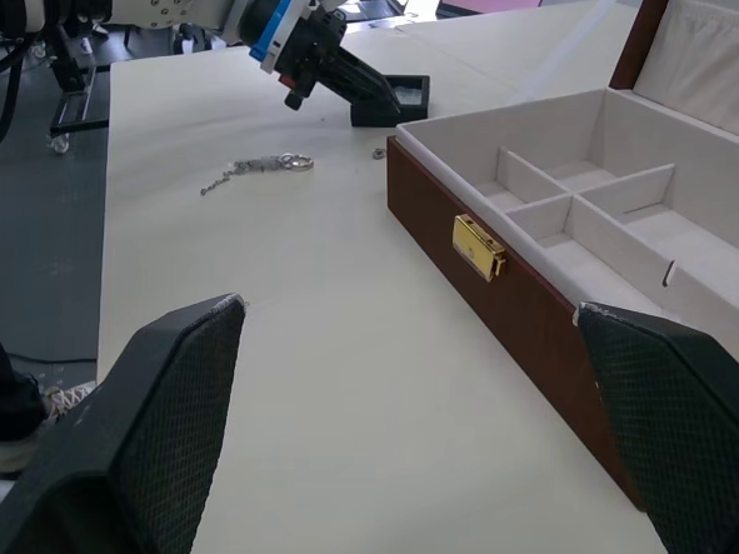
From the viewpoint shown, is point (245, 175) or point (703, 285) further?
point (245, 175)

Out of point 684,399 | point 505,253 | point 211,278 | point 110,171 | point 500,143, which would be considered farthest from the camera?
point 110,171

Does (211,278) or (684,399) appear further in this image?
(211,278)

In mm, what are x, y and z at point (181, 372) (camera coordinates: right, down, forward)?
(-27, 13, 69)

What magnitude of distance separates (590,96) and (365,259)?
19.8 cm

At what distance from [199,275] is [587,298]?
207 millimetres

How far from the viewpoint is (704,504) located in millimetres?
65

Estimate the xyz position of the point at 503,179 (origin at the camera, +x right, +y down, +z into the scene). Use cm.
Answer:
(9.2, -6.7, 33.4)

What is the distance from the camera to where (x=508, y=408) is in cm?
20.6

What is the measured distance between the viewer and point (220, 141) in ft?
1.349

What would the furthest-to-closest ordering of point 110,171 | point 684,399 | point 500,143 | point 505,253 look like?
point 110,171, point 500,143, point 505,253, point 684,399

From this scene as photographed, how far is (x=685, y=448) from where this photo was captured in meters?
0.069

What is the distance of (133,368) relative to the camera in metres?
0.067

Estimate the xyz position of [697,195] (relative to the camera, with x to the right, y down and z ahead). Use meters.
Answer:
(0.201, -0.050, 0.294)

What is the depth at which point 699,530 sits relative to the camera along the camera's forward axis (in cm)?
6.7

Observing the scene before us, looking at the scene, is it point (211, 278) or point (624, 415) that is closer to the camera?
point (624, 415)

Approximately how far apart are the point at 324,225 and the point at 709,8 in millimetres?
314

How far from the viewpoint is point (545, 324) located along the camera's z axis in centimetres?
19.6

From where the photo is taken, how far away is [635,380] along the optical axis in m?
0.081

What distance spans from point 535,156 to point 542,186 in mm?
52

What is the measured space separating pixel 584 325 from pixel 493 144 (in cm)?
24.7

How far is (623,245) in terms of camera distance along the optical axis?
0.253m

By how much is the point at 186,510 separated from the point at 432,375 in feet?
0.523
